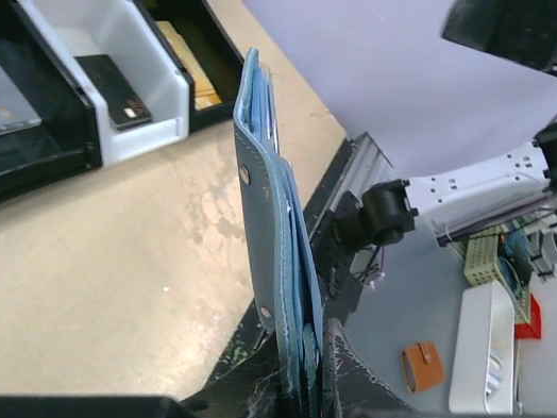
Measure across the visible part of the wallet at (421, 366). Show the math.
Physical span ≈ 7.9 cm
Endpoints: (414, 345), (429, 388)
Apparent span = √((429 − 414)² + (388 − 345)²) = 46 px
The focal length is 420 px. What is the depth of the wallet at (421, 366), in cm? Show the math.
Depth = focal length × physical span ÷ apparent span = 420 × 7.9 ÷ 46 = 72.1 cm
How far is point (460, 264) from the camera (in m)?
1.028
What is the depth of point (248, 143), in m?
0.117
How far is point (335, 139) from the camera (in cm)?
81.7
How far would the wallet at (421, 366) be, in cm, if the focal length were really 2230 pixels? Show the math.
Depth = focal length × physical span ÷ apparent span = 2230 × 7.9 ÷ 46 = 383.0 cm
